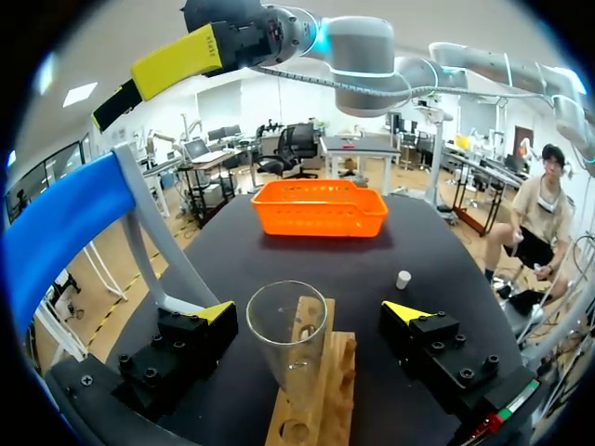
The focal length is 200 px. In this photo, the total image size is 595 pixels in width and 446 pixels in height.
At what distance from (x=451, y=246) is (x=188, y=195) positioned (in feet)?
9.91

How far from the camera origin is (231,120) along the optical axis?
4707mm

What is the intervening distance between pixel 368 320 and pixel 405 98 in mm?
355

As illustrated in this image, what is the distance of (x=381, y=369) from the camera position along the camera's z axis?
0.19 m

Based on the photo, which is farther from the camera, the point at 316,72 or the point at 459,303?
the point at 316,72

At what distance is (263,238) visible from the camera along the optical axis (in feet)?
1.47

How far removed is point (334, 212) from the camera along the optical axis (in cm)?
39.4

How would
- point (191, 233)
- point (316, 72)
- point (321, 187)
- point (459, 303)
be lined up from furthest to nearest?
1. point (316, 72)
2. point (191, 233)
3. point (321, 187)
4. point (459, 303)

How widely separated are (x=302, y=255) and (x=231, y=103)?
5.89m

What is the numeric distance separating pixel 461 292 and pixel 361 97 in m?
0.37

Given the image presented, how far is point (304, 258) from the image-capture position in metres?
0.38

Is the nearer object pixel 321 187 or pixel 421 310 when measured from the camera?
pixel 421 310

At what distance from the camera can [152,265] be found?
1508 millimetres

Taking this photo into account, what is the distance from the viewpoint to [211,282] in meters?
0.33

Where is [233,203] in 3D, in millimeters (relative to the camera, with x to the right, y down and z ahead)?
(-249, -96, 635)

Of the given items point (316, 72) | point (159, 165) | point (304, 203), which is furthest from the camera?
point (316, 72)

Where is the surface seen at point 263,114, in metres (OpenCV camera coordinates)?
(-1.173, -3.170, 4.560)

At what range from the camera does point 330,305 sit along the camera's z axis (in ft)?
0.62

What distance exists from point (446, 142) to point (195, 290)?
5667 millimetres

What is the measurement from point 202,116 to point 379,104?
21.231 feet

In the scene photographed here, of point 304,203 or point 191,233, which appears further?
point 191,233

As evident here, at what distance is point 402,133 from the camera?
3.80m

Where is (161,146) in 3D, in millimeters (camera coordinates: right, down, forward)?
(-3629, -2141, 3574)
